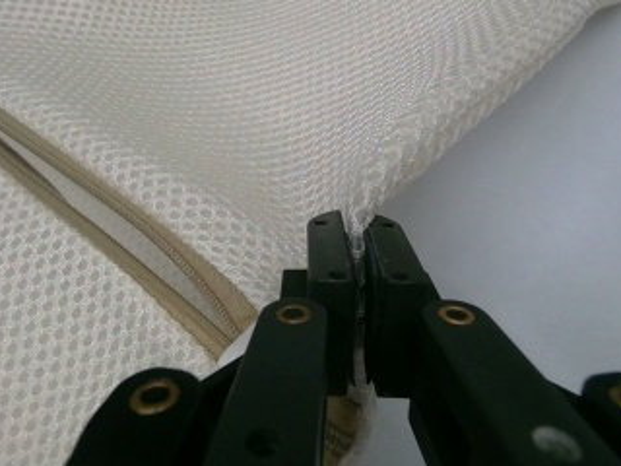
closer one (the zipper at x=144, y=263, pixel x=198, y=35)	The zipper at x=144, y=263
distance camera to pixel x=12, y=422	9.4 centimeters
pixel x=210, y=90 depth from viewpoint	16.6 centimeters
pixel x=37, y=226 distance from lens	11.7 centimeters
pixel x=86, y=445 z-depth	4.8 centimeters
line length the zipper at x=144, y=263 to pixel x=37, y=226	3.7 centimeters
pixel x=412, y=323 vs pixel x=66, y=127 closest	Pixel x=412, y=323
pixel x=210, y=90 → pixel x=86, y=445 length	14.3 centimeters
